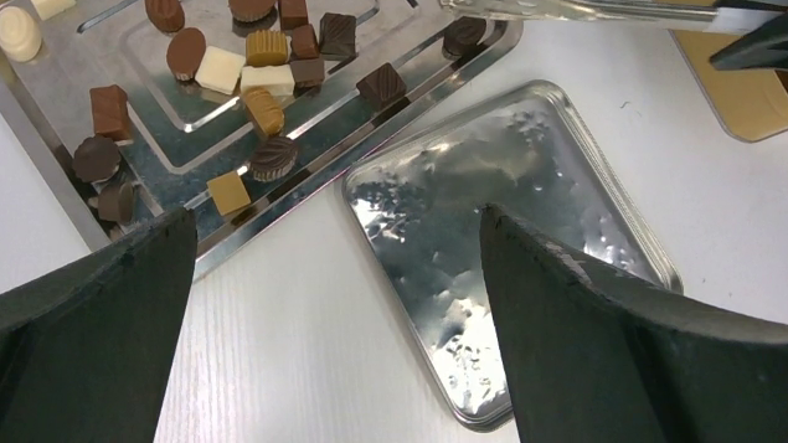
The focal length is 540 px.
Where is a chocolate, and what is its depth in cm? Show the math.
Pixel: (380, 88)
Endpoints: (365, 99), (400, 75)
Size in the image = √((400 − 365)² + (99 − 75)²) = 42 px
Physical size ≈ 3.0 cm
Depth = focal length × physical size ÷ size in the image = 540 × 3.0 ÷ 42 = 38.6 cm
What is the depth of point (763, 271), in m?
0.38
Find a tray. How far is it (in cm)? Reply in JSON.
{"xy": [194, 142], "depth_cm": 35.9}
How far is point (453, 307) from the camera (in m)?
0.35
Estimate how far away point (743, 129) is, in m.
0.40
